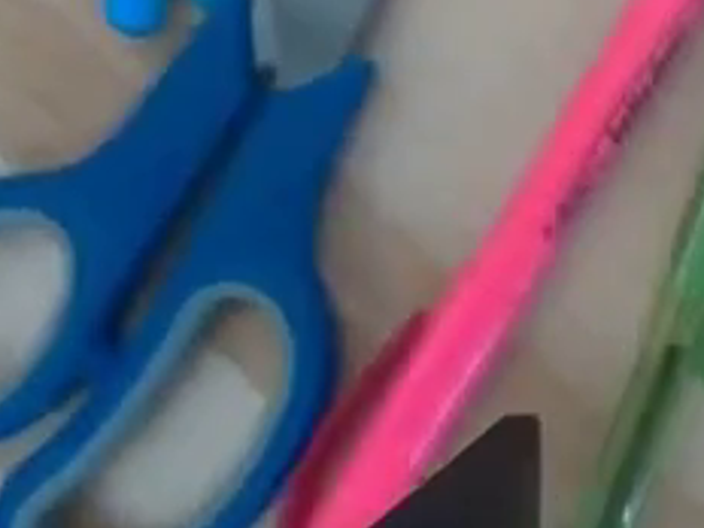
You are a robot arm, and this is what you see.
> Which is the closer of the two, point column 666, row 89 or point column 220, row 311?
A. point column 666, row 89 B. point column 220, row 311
A.
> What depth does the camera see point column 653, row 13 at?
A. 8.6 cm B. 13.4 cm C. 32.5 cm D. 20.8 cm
B.
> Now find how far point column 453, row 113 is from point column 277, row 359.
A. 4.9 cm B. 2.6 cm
A.
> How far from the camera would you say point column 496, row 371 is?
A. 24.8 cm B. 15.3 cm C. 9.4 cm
B.
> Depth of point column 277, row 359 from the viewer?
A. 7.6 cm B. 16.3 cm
B.
